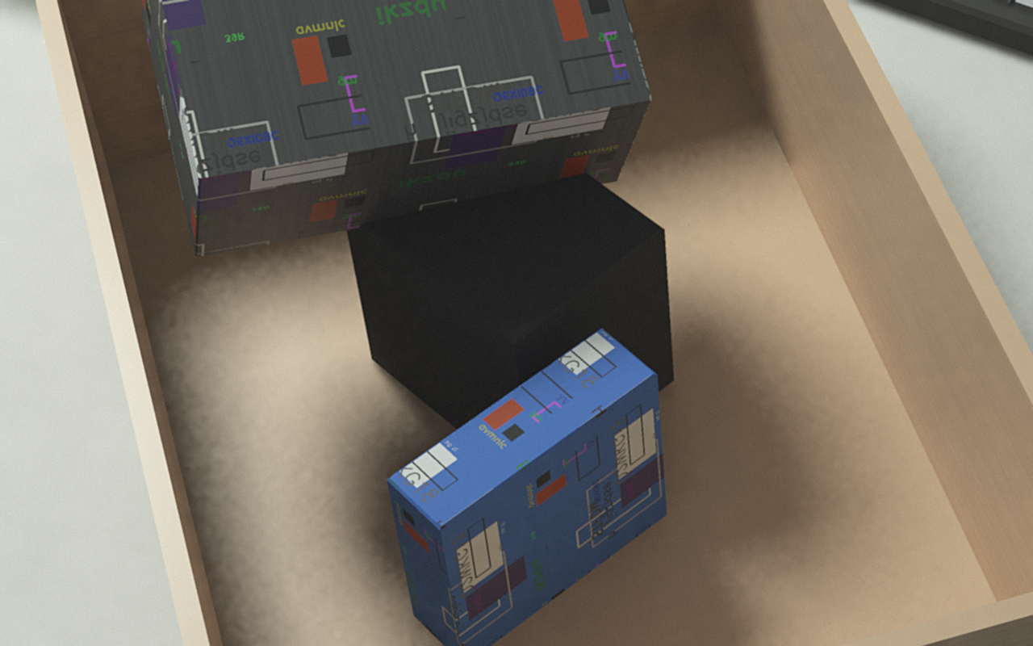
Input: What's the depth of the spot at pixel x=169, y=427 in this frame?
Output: 949 mm
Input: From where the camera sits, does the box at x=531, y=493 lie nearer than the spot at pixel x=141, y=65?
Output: yes
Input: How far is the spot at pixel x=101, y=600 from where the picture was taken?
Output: 915 mm
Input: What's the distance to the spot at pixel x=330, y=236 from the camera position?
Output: 1010 mm
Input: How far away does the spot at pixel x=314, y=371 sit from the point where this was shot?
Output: 968 mm
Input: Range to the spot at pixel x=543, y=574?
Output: 881 mm
